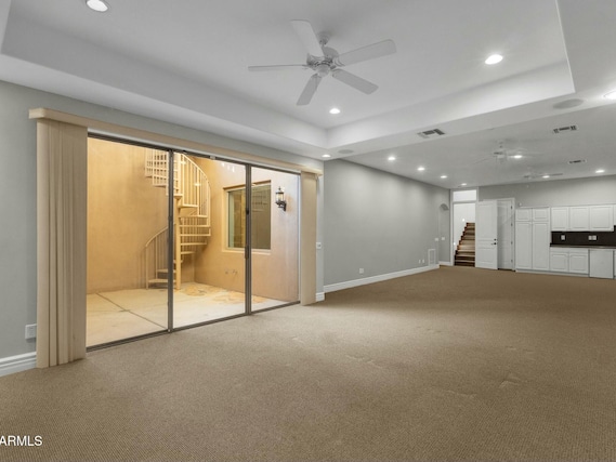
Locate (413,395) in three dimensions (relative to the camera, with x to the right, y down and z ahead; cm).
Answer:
(82, 129, 263)

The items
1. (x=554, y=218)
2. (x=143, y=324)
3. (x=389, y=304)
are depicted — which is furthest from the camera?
(x=554, y=218)

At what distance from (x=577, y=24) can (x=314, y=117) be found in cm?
321

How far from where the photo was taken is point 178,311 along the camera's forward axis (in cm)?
529

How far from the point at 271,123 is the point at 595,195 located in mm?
9639

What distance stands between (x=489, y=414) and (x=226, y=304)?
431cm

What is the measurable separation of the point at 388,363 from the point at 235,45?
3329 mm

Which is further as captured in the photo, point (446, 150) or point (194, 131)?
point (446, 150)

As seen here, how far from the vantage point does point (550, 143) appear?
5927 millimetres

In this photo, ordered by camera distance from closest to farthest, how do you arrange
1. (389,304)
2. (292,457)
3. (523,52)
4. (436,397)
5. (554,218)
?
1. (292,457)
2. (436,397)
3. (523,52)
4. (389,304)
5. (554,218)

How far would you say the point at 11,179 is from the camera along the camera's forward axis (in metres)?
3.12

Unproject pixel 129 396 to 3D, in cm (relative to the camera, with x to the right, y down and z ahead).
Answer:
(-140, 129, 263)

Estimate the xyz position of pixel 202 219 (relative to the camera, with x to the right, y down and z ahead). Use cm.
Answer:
(-217, -25, 696)

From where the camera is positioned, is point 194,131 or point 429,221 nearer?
point 194,131

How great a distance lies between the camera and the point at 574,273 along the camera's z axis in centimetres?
932

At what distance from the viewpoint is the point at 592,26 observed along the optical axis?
228 cm

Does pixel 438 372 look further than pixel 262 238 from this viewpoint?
No

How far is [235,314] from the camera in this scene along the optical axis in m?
5.13

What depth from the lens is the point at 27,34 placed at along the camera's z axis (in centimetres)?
272

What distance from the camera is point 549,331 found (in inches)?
167

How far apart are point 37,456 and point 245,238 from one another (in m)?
3.62

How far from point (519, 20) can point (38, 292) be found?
485 cm

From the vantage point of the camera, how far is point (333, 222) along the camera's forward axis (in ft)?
23.1
